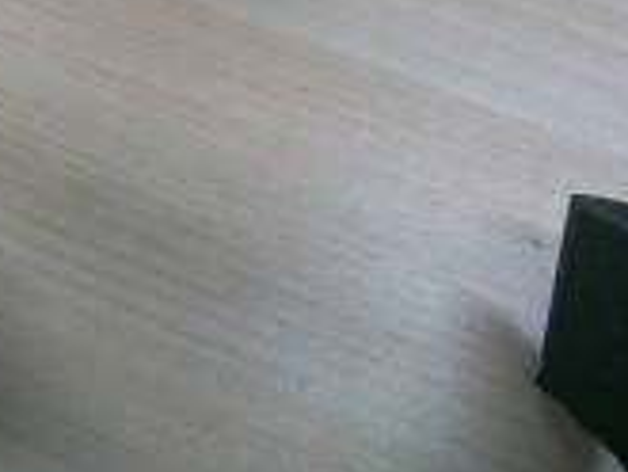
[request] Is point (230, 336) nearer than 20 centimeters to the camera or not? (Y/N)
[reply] Y.
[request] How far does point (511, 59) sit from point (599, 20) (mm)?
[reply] Somewhere around 23 millimeters.
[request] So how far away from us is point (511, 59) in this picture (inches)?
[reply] About 6.8 inches from the camera.
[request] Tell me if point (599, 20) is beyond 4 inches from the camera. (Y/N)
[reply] Y.
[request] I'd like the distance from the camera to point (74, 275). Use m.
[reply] 0.136 meters or so.
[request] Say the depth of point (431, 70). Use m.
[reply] Maybe 0.166 meters.
